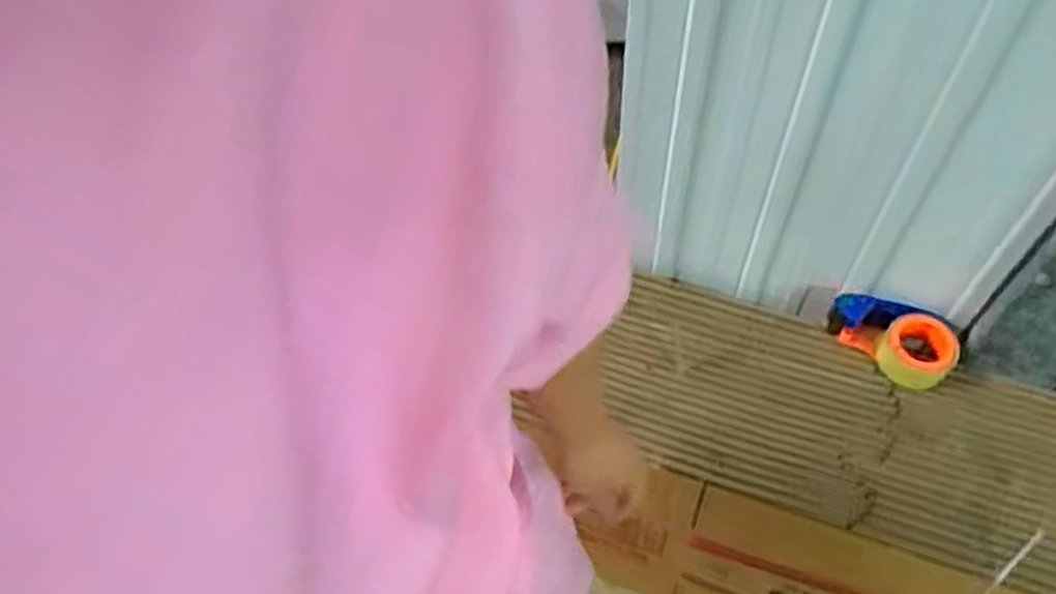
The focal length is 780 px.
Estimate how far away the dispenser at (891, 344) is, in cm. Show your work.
Edge pixels: (829, 307), (954, 368)
Physical size: about 18.6 cm
Size in the image = sqrt((954 - 829)^2 + (368 - 307)^2) = 139 px
Distance = focal length * physical size / size in the image = 780 * 18.6 / 139 = 104.4 cm
